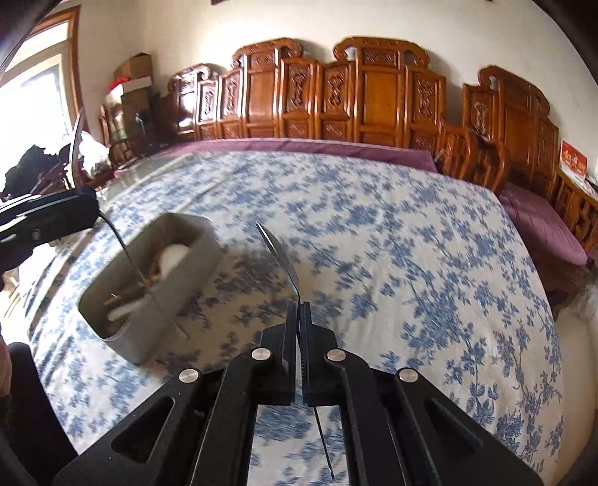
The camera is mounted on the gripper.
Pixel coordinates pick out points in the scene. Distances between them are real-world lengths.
Pixel (273, 125) and pixel (415, 376) are 1.442 m apart.
Pixel (277, 89) has a depth from the camera of 1.120 m.
Pixel (415, 376) appears at a camera distance of 0.064 m.
